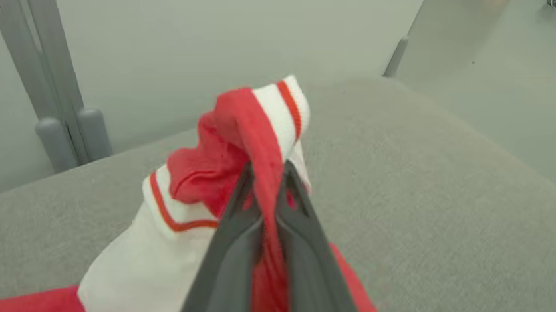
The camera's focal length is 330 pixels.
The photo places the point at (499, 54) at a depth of 176.0 cm.
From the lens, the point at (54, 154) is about 56.7 cm away.
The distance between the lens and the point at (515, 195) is 44.5 cm.
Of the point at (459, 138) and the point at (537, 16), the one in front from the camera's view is the point at (459, 138).
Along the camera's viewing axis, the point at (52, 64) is 47.8 cm out.
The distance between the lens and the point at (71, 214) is 28.9 cm.
